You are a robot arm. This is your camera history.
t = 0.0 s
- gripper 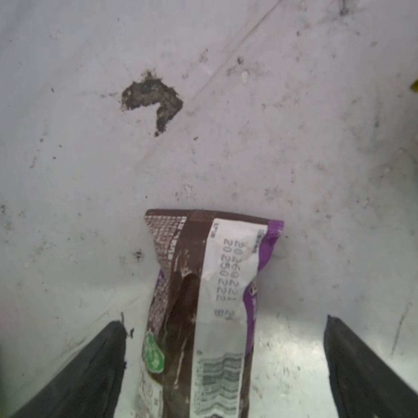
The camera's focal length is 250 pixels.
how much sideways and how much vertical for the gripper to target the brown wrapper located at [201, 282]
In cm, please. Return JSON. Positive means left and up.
{"left_cm": 0.6, "up_cm": 1.5}
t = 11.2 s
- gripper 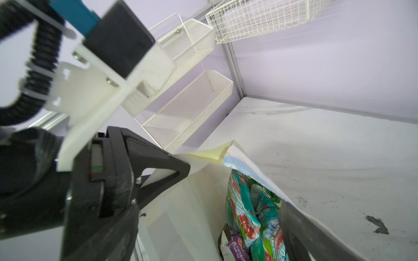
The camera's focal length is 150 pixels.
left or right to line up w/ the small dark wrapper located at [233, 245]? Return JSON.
{"value": "right"}
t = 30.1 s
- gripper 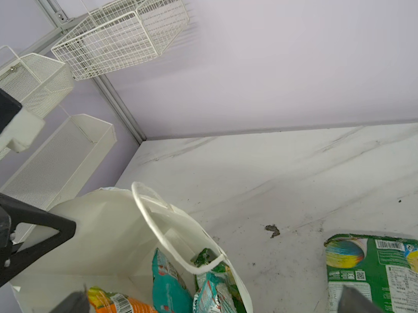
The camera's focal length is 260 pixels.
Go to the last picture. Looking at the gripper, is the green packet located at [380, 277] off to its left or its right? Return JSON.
{"value": "right"}
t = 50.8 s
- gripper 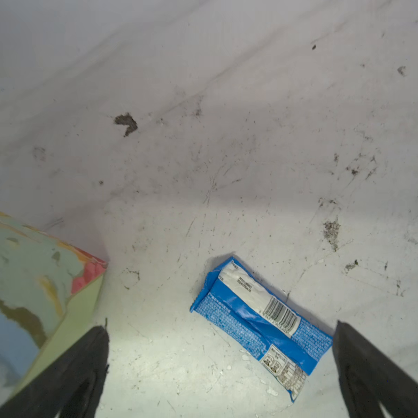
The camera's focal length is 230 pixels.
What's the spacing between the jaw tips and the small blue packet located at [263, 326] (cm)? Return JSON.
{"value_cm": 13.8}
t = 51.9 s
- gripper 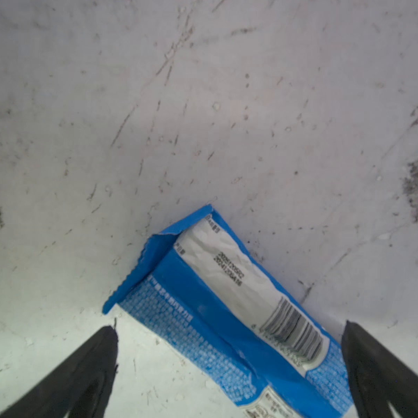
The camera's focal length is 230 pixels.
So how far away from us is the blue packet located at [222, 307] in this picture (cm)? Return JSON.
{"value_cm": 10.1}
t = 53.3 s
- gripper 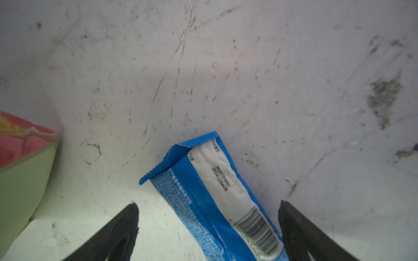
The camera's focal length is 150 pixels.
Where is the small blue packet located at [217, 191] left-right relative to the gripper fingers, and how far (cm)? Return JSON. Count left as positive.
{"left_cm": -0.8}
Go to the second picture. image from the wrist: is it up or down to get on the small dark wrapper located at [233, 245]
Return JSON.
{"value": "down"}
